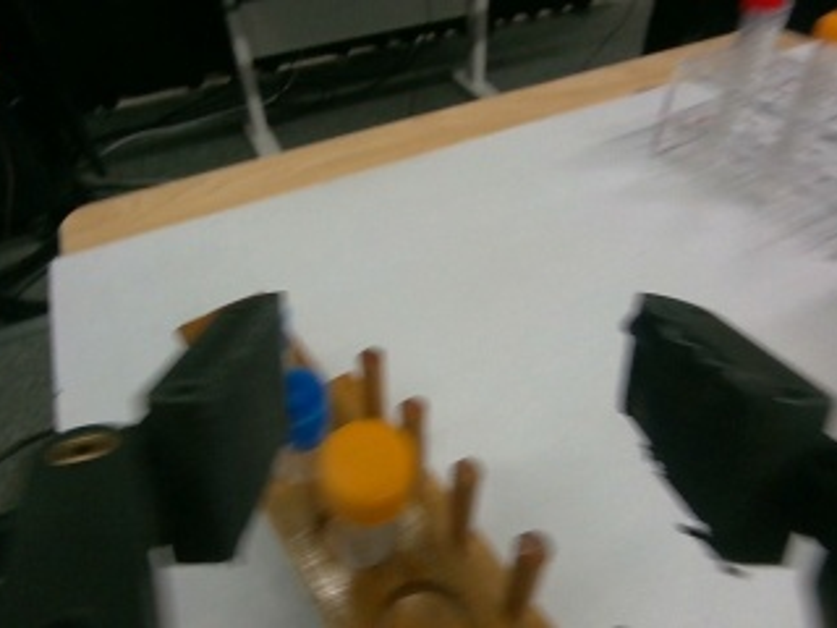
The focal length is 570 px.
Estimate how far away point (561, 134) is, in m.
0.474
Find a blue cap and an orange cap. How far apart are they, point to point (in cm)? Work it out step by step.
Blue cap: at (307, 399), depth ≈ 14.0 cm
Orange cap: at (370, 453), depth ≈ 12.6 cm
Offset across the image ≈ 1.9 cm
Depth offset = 14.0 - 12.6 = 1.4 cm
Straight-line distance = √(offset across the image² + depth offset²) = √(1.9² + 1.4²) = 2.4 cm
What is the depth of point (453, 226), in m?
0.391
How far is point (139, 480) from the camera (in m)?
0.063
